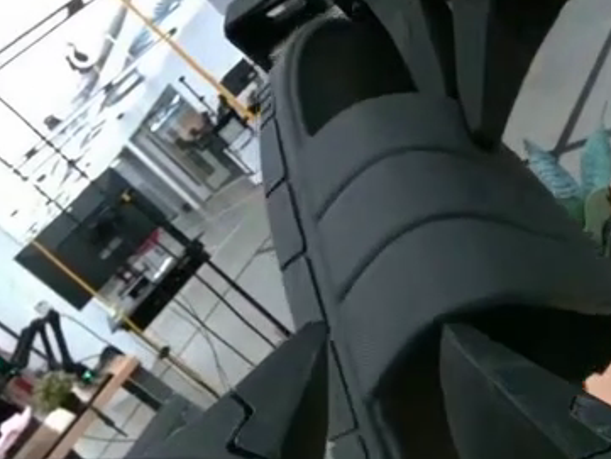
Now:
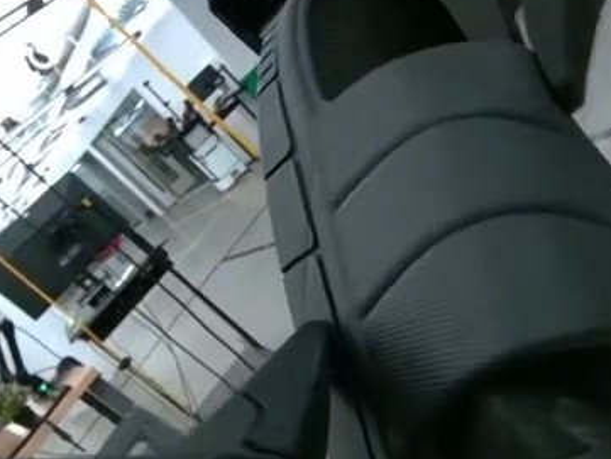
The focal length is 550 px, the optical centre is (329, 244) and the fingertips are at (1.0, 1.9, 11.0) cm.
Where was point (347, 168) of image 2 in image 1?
[326, 188]
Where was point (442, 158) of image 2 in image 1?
[393, 180]
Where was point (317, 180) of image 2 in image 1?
[304, 197]
